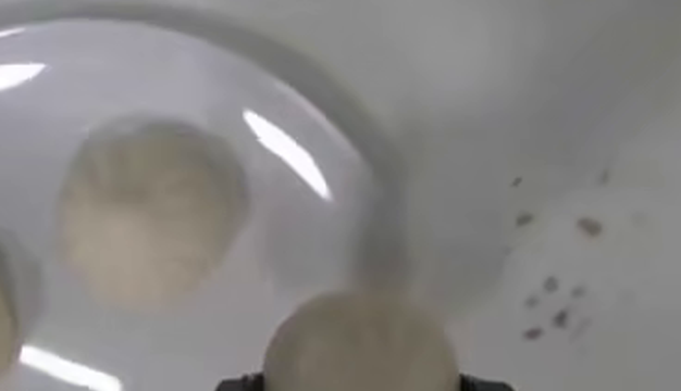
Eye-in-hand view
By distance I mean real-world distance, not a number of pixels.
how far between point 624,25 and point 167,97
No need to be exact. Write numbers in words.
Twenty-seven centimetres
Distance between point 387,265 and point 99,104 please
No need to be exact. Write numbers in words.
Seventeen centimetres
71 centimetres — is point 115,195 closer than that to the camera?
Yes
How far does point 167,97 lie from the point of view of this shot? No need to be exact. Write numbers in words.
Thirty-one centimetres
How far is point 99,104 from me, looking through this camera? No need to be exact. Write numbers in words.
Thirty centimetres
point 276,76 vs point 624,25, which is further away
Point 624,25
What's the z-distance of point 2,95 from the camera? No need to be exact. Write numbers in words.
Twenty-nine centimetres
